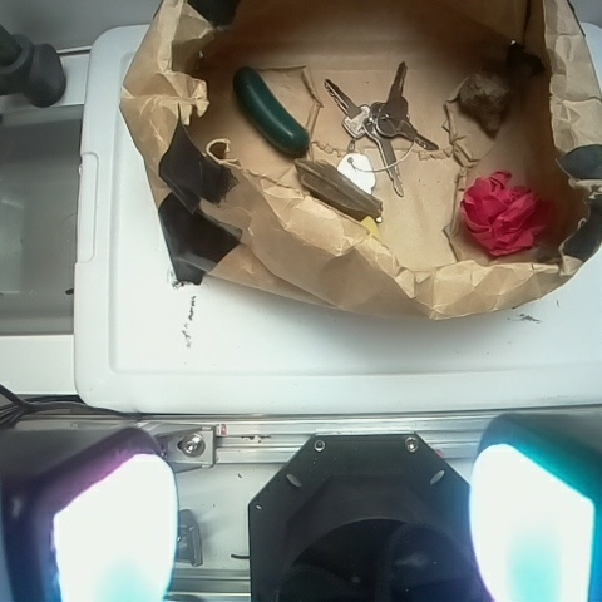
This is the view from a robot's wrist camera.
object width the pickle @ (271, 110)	0.02 meters
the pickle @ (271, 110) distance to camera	0.28 meters
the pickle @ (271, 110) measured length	0.08 meters
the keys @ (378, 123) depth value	0.30 meters
